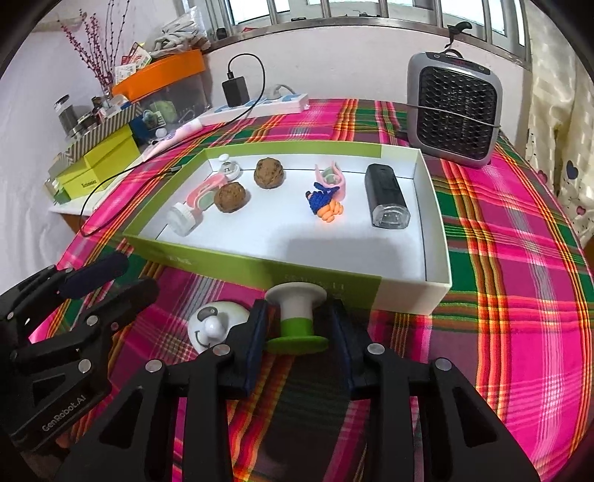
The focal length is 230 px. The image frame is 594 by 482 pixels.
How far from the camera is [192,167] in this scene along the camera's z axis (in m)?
0.231

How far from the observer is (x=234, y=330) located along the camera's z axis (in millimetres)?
93

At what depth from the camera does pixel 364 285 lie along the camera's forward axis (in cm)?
10.7

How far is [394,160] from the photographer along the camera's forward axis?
0.623 ft

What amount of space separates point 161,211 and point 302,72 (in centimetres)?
52.0

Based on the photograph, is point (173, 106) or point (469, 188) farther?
point (173, 106)

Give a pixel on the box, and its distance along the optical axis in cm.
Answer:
(230, 260), 12.6 cm

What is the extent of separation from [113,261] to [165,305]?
0.173ft

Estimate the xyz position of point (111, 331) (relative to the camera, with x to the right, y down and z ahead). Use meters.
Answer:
(-0.092, 0.042, 0.081)

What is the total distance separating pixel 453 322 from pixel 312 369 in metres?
0.090

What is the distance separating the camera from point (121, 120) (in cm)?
34.1

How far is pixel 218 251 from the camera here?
126 millimetres

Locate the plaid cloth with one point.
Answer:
[501,260]

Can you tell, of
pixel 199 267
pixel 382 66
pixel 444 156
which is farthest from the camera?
pixel 382 66

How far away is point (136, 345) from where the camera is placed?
0.130 m

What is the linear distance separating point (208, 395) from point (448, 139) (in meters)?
0.295

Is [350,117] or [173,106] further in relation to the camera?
[173,106]

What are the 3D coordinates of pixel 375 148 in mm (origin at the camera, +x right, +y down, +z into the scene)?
(74, -93, 188)

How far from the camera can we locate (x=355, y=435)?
0.084m
